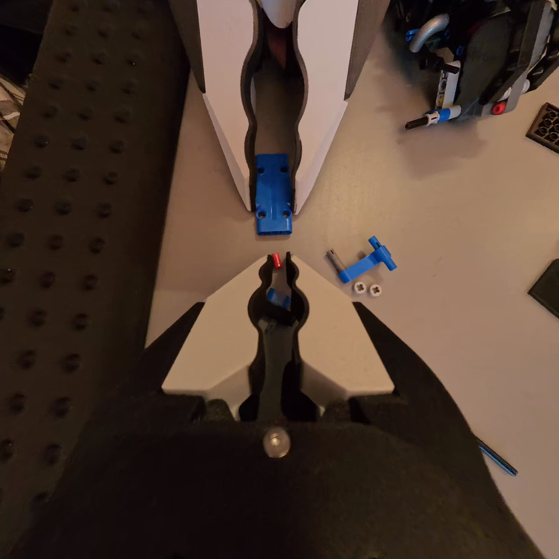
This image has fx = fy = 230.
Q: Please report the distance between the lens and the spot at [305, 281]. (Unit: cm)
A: About 10.7 centimetres
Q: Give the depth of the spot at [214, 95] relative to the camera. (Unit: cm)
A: About 11.7 centimetres
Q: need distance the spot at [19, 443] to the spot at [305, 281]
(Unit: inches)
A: About 6.3 inches
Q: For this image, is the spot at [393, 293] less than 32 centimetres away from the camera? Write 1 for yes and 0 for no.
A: 1
